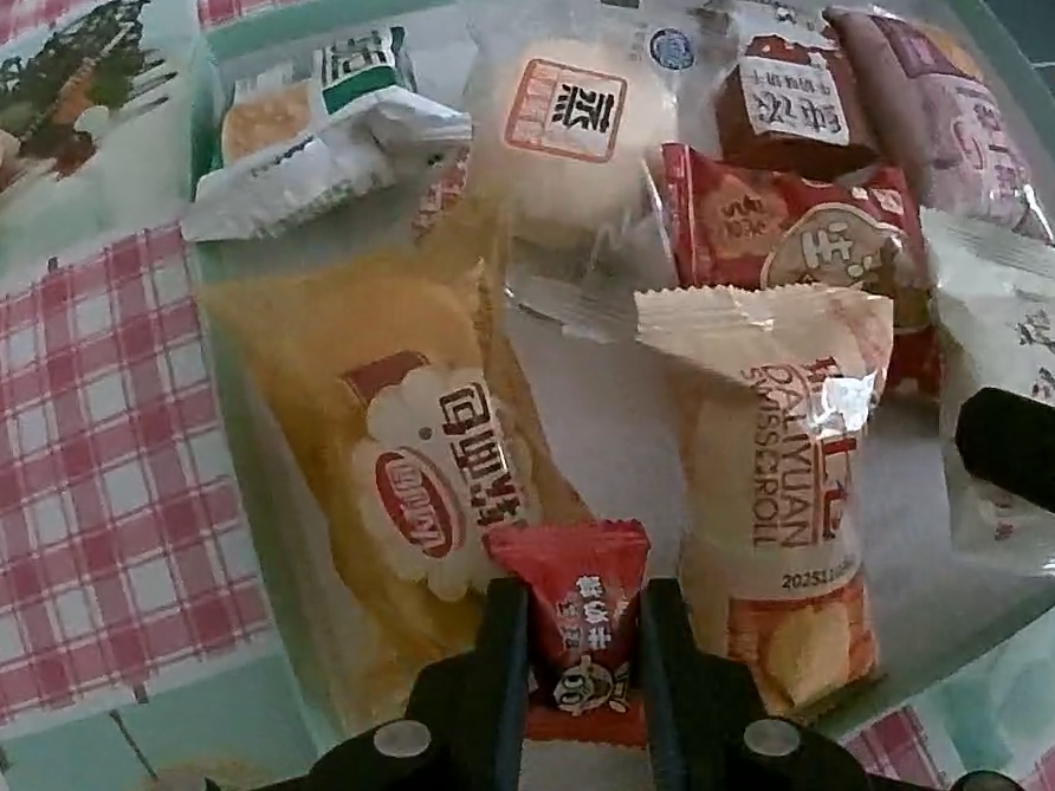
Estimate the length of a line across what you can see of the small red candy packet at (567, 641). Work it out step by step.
Real span ≈ 3.7 cm
Endpoints: (567, 526), (567, 739)
Apparent span = 739 - 526 = 213 px
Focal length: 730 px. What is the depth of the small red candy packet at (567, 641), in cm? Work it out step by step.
Distance from the camera = focal length × real span / apparent span = 730 × 3.7 / 213 = 12.7 cm
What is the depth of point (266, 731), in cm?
15.3
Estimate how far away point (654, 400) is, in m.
0.184
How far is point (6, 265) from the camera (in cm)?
17.4
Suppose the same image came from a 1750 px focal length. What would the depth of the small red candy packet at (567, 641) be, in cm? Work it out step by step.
Distance from the camera = focal length × real span / apparent span = 1750 × 3.7 / 213 = 30.4 cm
